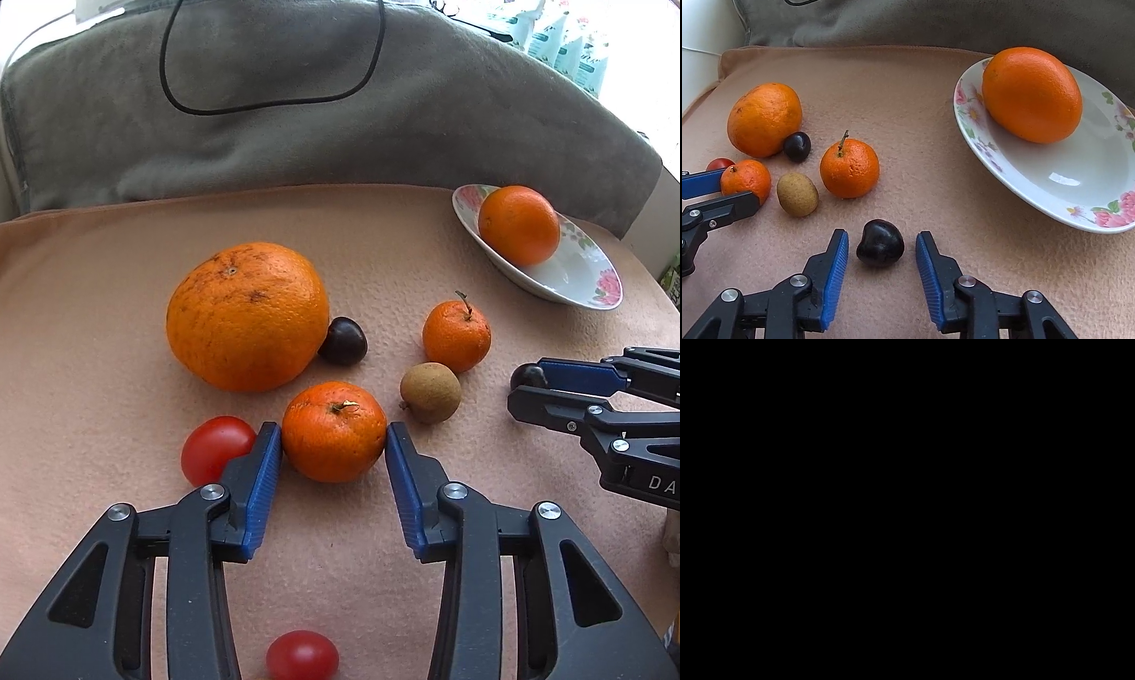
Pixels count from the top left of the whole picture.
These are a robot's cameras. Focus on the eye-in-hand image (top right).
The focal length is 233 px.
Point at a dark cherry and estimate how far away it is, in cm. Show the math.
Location: (880, 248)
Edges: (874, 268), (889, 222)
Span in the image = sqrt((889 - 874)^2 + (268 - 222)^2) = 48 px
True span ≈ 2.5 cm
Depth = focal length * true span / span in the image = 233 * 2.5 / 48 = 12.1 cm
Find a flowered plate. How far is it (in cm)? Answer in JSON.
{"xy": [1067, 200], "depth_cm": 10.3}
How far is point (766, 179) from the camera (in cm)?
15.6
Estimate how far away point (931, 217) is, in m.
0.132
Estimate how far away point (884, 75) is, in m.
0.225
